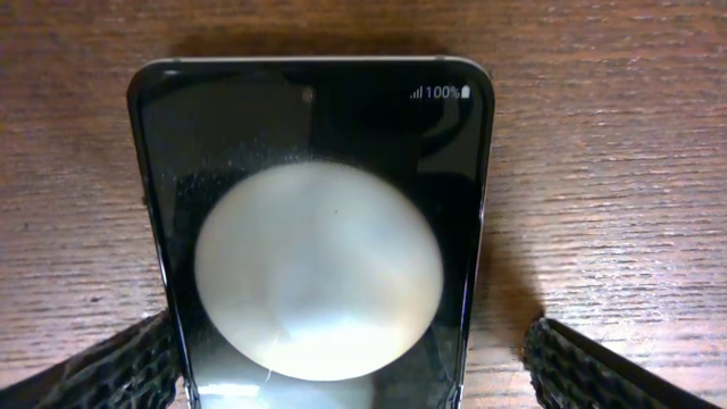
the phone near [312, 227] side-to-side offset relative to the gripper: left by 1.0 centimeters
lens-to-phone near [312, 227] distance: 7.6 centimeters
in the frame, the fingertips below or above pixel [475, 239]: below
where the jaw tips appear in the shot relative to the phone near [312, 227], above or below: below
